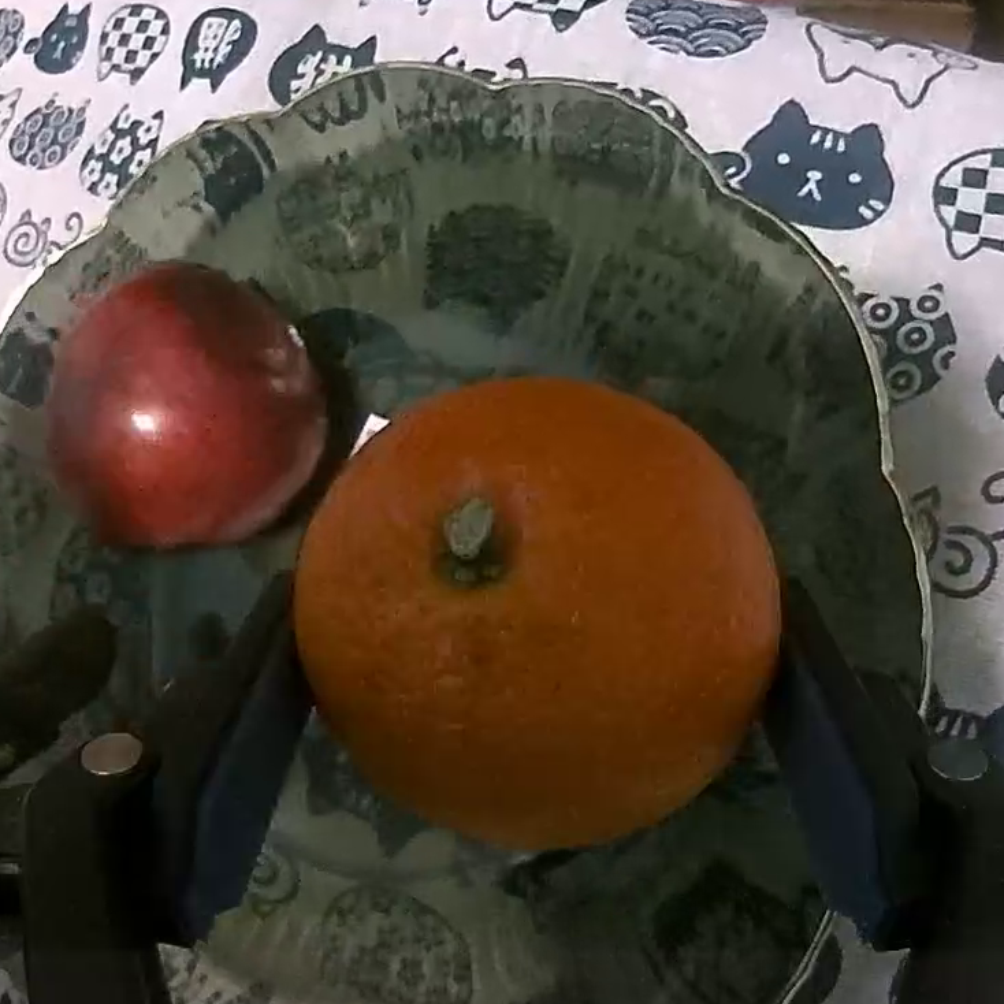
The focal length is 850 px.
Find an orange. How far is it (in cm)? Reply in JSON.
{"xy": [535, 584], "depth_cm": 8.9}
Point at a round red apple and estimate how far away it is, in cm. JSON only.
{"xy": [185, 412], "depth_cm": 16.3}
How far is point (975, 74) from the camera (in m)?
0.195
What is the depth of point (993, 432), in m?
0.157
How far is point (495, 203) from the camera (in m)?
0.227
